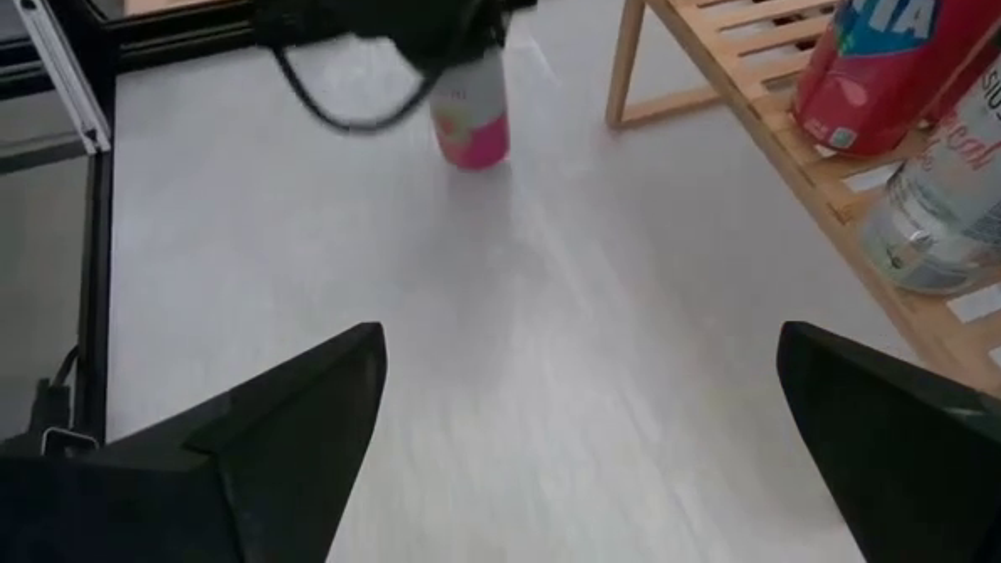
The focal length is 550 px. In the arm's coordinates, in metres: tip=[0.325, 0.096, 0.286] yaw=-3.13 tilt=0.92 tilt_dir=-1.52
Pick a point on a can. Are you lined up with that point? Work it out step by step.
Can: at (471, 118)
Spot straight below the gripper: (573, 525)
Offset right in the image ≈ -0.076 m
Offset up in the image ≈ 0.294 m
Image right, in the arm's axes = (cos(yaw), sin(yaw)) = (cos(-3.13), sin(-3.13)) = (-1.000, -0.012)
Image up, in the arm's axes = (-sin(yaw), cos(yaw)) = (0.012, -1.000)
Move = offset right · image right + offset up · image up = -0.076 · (-1.000, -0.012) + 0.294 · (0.012, -1.000) = (0.080, -0.293) m
Goal = tip + move = (0.325, 0.096) + (0.080, -0.293) = (0.405, -0.197) m
Distance to move = √(0.080² + (-0.293)²) = 0.304 m
Lined up (within 0.02 m)? 0.304 ≥ 0.02, so no
